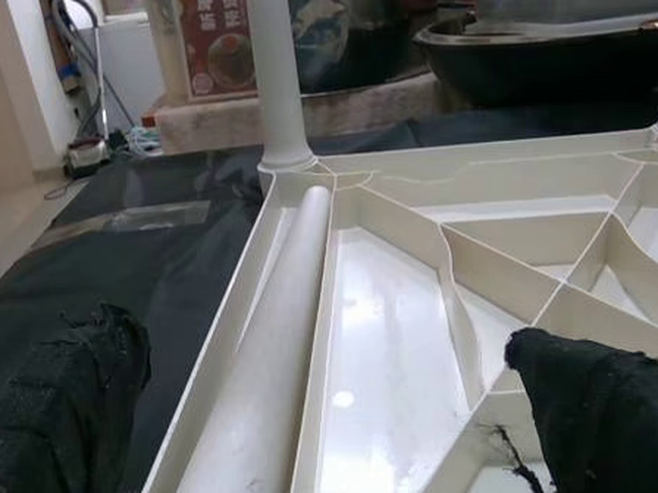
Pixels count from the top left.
**checking depth order, point (323, 407) or point (256, 474) nearer the camera?**
point (256, 474)

**Find the depth of point (478, 190).**
18.3 inches

**How much distance separates the camera from point (96, 229)?**
20.5 inches

**Estimate the camera's range to point (445, 396).**
10.3 inches

**distance camera point (6, 402)**
2.7 inches

**How far is it from point (400, 242) over to point (478, 190)?**
4.0 inches

**Along the viewing direction, how far away is point (400, 242)?**
15.7 inches

